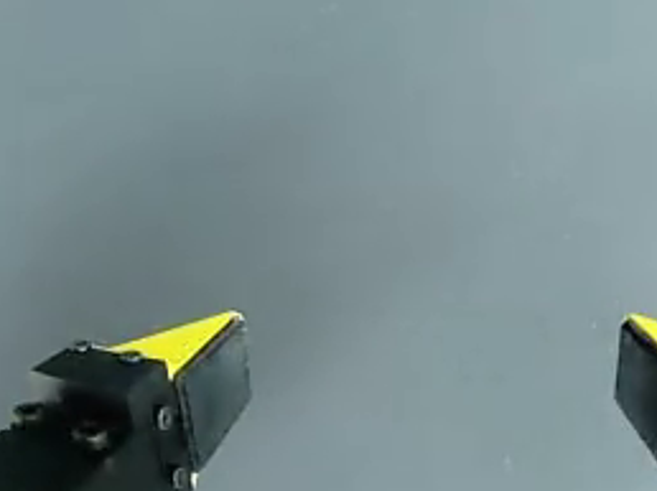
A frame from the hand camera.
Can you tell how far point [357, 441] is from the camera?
Its depth is about 0.313 m.
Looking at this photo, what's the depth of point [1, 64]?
0.292 m from the camera.
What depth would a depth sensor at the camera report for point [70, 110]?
Approximately 0.296 m.
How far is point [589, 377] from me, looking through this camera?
About 0.317 m from the camera.
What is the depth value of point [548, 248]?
That's 0.310 m.
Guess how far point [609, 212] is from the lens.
About 0.311 m from the camera.
